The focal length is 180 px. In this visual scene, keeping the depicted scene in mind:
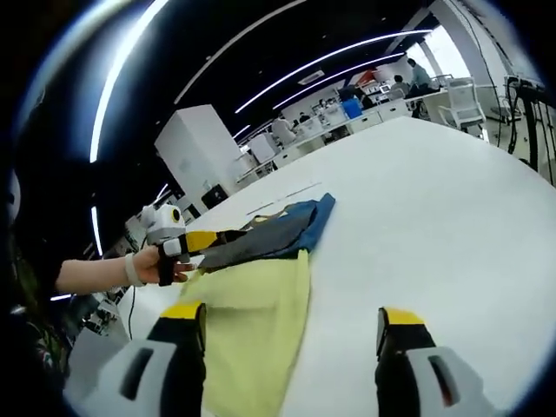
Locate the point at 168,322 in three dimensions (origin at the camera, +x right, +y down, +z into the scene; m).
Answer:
(-0.064, 0.053, 0.071)

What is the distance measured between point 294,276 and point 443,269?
0.175 m

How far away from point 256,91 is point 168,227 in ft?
17.035

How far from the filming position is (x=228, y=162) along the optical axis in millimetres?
3056

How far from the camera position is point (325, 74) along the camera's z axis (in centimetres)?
469.6

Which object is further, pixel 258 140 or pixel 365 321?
pixel 258 140

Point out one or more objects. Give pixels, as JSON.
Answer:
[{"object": "white table", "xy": [452, 200]}]

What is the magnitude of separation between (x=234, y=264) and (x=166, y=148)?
359.8cm

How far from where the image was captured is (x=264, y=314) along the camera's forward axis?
19.7 cm

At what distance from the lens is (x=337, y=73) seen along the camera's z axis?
4.568m

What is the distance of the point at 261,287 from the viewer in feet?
0.802

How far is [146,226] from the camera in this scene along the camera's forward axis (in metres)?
0.252

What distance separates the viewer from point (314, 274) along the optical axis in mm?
214

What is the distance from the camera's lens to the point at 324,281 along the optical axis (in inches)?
7.75

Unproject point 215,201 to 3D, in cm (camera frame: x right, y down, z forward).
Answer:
(-119.6, -32.7, 281.5)

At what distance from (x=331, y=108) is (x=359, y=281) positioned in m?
2.441

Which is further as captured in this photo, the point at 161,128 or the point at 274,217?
the point at 161,128

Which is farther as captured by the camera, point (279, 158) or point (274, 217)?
point (279, 158)
